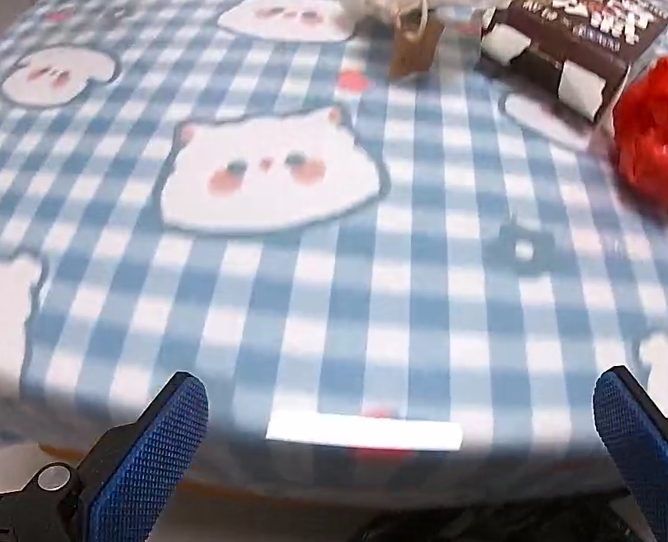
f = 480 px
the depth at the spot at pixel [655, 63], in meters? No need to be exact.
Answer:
Roughly 0.18 meters from the viewpoint.
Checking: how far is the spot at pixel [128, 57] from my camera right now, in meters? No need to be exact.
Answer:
0.28 meters or so.
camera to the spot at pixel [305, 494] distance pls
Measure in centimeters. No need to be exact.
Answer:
19 centimeters, roughly.
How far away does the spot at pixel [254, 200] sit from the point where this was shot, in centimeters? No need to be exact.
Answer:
Maybe 21 centimeters.
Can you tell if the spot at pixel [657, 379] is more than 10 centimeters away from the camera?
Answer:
yes
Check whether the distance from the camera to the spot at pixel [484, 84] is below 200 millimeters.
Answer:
no
